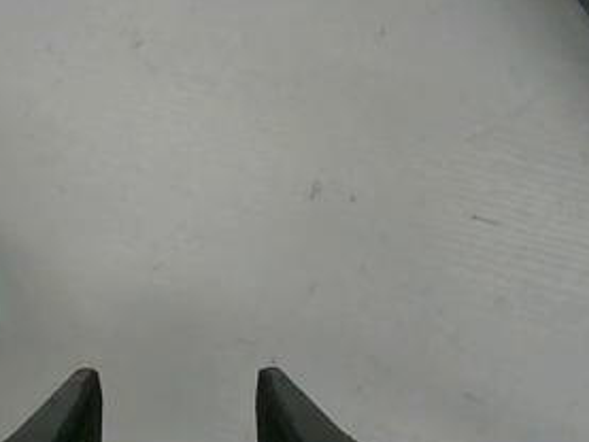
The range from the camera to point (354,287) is 318 mm.
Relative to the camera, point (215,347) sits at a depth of 327 mm.
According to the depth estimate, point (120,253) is 342 mm from the camera.
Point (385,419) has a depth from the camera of 309 mm.
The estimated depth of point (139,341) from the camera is 335 mm.
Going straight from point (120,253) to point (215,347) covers 57 mm.
